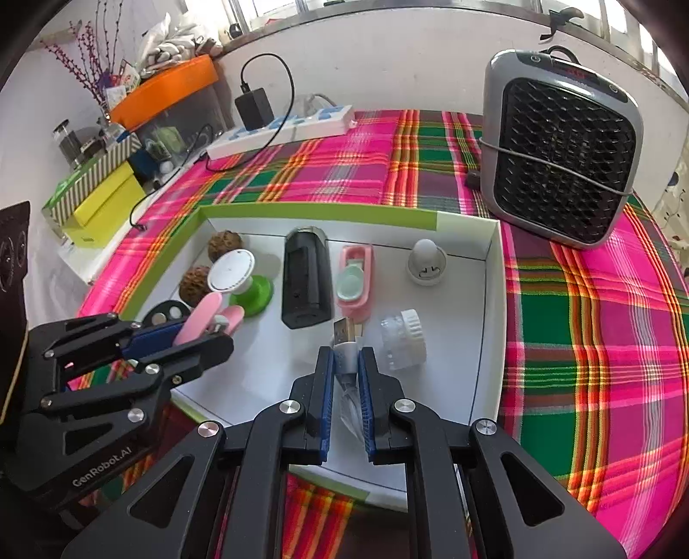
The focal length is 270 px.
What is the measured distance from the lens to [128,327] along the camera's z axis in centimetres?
11.3

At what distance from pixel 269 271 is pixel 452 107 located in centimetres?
42.4

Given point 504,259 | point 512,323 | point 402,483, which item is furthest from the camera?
point 504,259

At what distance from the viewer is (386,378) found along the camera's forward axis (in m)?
0.095

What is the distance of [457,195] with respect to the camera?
0.660 ft

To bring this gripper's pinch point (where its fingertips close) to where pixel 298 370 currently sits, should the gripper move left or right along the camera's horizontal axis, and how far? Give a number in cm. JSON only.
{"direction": "left", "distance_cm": 2.6}

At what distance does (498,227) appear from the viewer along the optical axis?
124 mm

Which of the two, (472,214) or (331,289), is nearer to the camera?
(331,289)

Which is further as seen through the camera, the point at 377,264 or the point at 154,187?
the point at 154,187

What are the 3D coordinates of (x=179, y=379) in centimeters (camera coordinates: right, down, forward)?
(-7.5, 4.2, 10.0)

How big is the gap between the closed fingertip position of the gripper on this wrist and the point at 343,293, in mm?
35

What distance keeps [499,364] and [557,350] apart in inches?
2.54

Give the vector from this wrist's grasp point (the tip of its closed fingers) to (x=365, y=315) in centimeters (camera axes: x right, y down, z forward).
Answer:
(1.1, -2.2, 1.6)

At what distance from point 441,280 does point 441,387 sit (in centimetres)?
6.5

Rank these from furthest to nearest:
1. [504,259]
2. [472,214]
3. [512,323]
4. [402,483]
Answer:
[472,214] → [504,259] → [512,323] → [402,483]

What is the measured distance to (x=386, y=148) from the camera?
0.274 metres

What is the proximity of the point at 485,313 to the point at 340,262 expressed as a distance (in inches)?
3.45

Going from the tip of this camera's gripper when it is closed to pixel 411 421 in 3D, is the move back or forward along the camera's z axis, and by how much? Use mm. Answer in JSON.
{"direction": "back", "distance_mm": 58}

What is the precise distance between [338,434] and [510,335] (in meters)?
0.107

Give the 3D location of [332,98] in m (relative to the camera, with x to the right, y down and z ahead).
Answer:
(-0.020, -0.369, 0.418)

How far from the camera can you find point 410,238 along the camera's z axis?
0.163m

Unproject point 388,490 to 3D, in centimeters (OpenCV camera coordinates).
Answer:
(2.1, 9.2, 9.3)

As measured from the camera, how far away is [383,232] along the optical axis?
0.546 feet

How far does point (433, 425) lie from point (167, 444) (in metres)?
0.164

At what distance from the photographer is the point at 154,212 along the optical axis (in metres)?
0.324

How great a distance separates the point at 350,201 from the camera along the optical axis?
0.219m

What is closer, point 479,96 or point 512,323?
point 512,323
